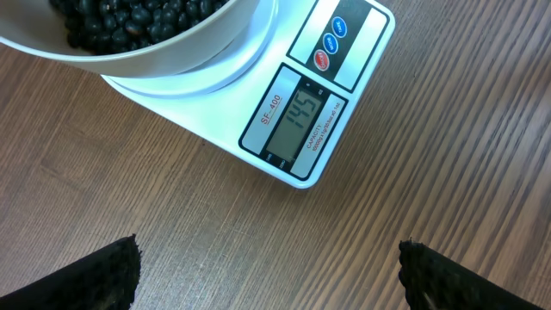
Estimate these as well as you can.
**Could you estimate how far the scale at 301,113 is from the camera?**
The z-distance from the camera to the scale at 301,113 is 0.201 m.

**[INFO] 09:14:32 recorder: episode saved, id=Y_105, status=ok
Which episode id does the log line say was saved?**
The saved episode id is Y_105.

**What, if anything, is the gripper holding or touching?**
The gripper isn't holding anything, as its two dark fingers are apart with only the wooden surface between them.

**Find the real distance, not the image one, between pixel 316,278 and pixel 313,199.**
The distance from pixel 316,278 to pixel 313,199 is 0.059 m.

**distance from camera to pixel 313,199?**
The z-distance from the camera to pixel 313,199 is 0.215 m.

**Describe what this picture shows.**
A white digital kitchen scale with a light bowl of small, shiny black items on it sits on a brown wood-grain surface, with two dark gripper fingers at the lower edge.

**Measure how far pixel 295,195 and the scale at 301,113 are from each other.**
The real-world distance between pixel 295,195 and the scale at 301,113 is approximately 0.062 m.

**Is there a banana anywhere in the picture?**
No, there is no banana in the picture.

